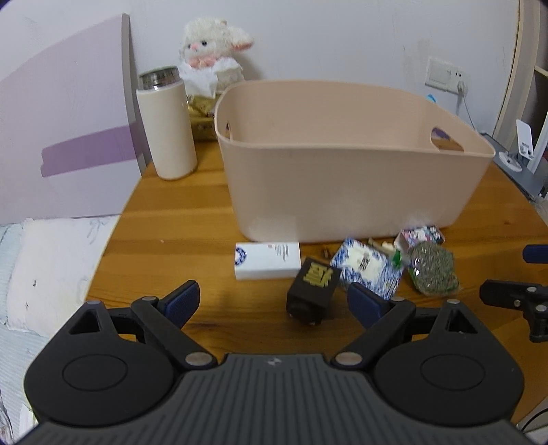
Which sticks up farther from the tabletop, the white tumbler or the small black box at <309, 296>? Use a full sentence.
The one that's taller is the white tumbler.
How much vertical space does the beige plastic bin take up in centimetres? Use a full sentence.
The beige plastic bin stands 11.8 centimeters high.
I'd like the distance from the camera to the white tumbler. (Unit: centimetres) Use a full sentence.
The white tumbler appears at a camera distance of 25.7 centimeters.
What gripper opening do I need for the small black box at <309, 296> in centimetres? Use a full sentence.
In reality, the small black box at <309, 296> is 3.0 centimeters wide.
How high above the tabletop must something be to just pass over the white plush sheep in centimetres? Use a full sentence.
Measured up from the tabletop, the highest point of the white plush sheep is at 20.9 centimeters.
